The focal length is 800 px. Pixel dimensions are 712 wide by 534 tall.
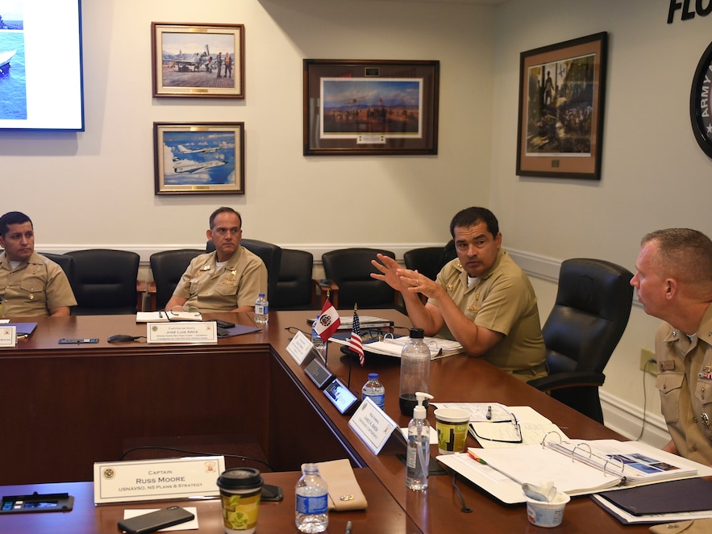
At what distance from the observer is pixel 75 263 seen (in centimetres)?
448

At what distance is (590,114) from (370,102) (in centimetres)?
152

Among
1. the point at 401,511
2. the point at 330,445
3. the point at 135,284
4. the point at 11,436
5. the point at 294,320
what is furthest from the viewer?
the point at 135,284

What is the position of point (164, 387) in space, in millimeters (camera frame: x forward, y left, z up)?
(2962, 721, -455)

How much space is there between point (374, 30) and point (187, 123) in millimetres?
1372

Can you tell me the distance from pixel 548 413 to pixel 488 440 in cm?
32

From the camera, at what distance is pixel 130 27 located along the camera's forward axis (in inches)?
194

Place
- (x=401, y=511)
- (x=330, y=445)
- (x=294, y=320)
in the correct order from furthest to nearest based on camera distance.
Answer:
(x=294, y=320), (x=330, y=445), (x=401, y=511)

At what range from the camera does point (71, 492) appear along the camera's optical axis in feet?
5.24

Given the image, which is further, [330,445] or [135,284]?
[135,284]

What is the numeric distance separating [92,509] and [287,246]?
391cm

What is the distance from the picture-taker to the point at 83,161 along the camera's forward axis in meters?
4.94

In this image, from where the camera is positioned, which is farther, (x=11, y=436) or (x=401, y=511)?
(x=11, y=436)

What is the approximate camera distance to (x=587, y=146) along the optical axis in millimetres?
4501

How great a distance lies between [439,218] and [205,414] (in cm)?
300

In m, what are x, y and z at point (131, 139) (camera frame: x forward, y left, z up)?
(5.00, 1.42, 0.81)

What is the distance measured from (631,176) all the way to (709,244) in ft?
7.08

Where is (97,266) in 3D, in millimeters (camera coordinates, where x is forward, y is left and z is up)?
(4521, 1488, 3)

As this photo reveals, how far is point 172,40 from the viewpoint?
4994 millimetres

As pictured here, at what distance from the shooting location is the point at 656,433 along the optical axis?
13.1 feet

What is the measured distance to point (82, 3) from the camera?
4837 mm

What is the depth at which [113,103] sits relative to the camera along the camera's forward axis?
4.95 m

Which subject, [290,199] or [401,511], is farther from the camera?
[290,199]
